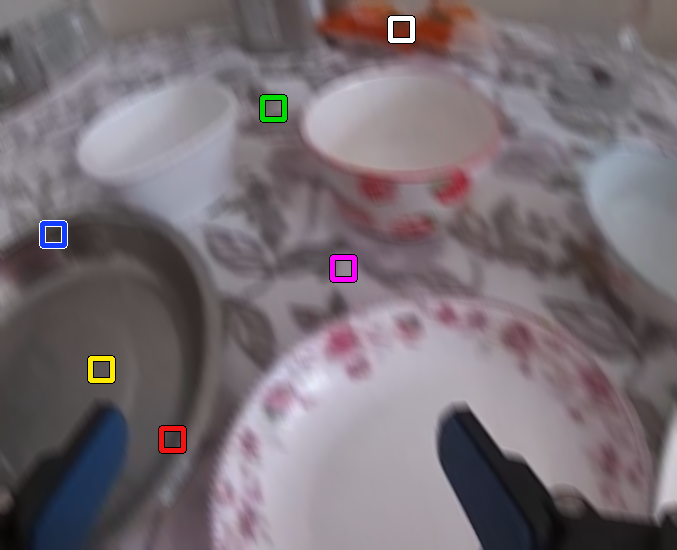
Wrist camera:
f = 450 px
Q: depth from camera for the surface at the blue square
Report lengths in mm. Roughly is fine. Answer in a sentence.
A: From the viewpoint of this photo, the surface at the blue square is 259 millimetres away.
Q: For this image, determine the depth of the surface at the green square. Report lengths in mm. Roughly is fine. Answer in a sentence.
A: The surface at the green square has a depth from the camera of 362 millimetres.
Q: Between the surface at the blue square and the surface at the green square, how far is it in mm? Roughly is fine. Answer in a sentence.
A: The distance of the surface at the green square from the surface at the blue square is about 209 millimetres.
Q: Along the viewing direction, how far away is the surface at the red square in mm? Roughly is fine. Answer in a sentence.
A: In this image, the depth of the surface at the red square is roughly 195 millimetres.
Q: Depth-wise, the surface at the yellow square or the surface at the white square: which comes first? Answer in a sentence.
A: Measured from the camera, the closer of the surface at the yellow square and the surface at the white square is the surface at the yellow square.
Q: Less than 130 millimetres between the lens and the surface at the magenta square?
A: nope
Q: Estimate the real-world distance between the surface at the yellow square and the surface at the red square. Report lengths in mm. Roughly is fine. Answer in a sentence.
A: The 3D distance between the surface at the yellow square and the surface at the red square comes to 67 millimetres.
